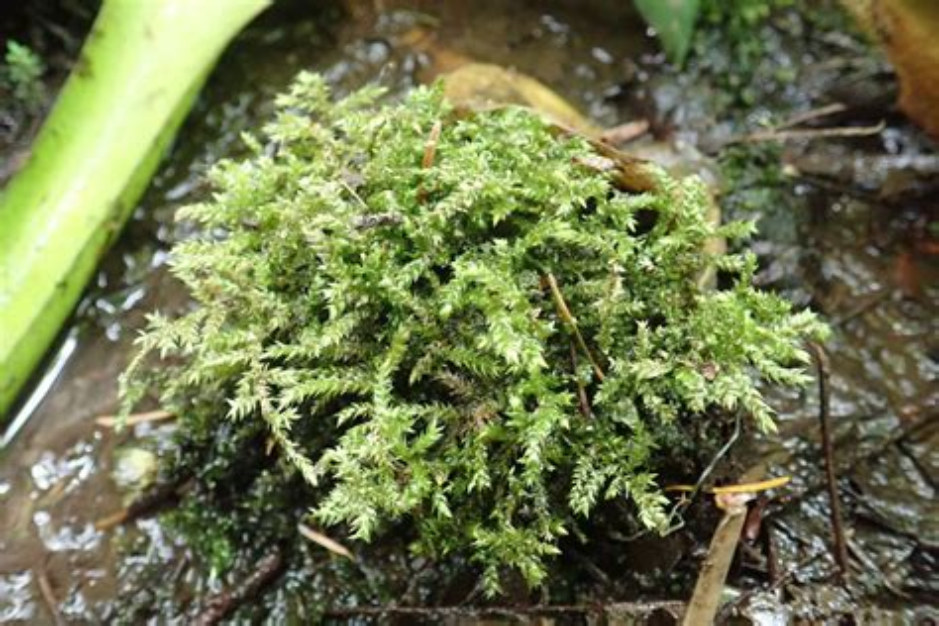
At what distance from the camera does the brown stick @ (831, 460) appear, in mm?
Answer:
Approx. 218 mm.
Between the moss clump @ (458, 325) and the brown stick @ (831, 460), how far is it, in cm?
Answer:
Approx. 6.8 cm.
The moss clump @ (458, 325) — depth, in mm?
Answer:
Approx. 201 mm.
